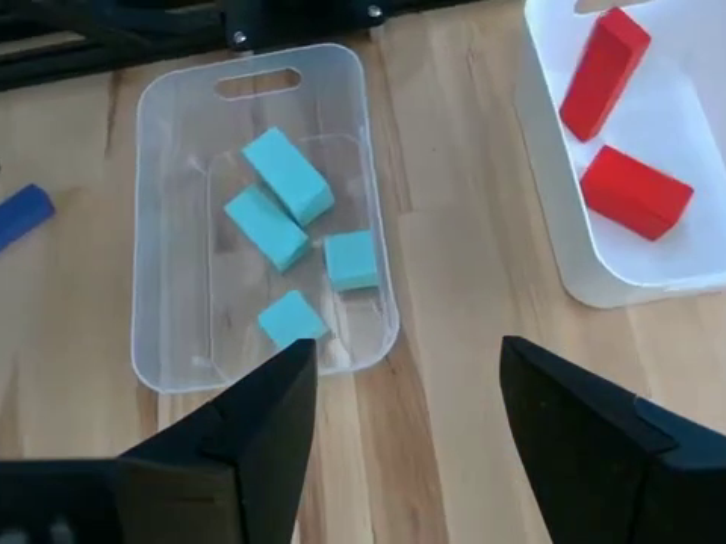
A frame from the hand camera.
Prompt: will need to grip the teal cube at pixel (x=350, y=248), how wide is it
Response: Best guess: 3.1 cm.

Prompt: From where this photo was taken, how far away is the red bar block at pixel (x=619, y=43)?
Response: I'd say 26.7 cm.

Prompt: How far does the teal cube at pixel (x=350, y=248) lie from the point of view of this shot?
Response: It's about 30.6 cm away.

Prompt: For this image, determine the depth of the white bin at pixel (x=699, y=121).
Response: 34.5 cm from the camera.

